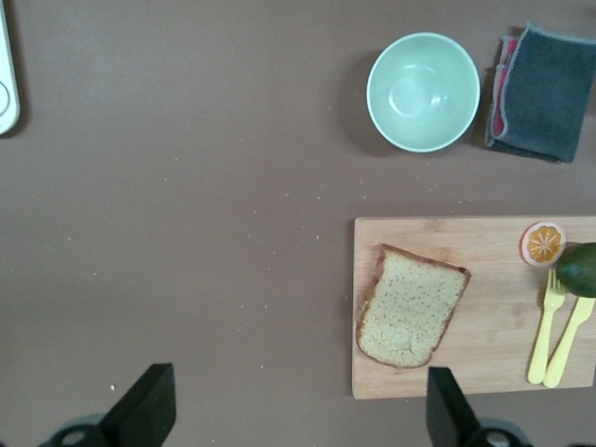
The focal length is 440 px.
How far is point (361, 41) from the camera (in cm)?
48.8
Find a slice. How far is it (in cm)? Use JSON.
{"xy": [414, 292], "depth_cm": 52.0}
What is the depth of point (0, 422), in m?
0.544
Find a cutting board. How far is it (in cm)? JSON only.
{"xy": [487, 343], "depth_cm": 56.3}
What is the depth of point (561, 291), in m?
0.543
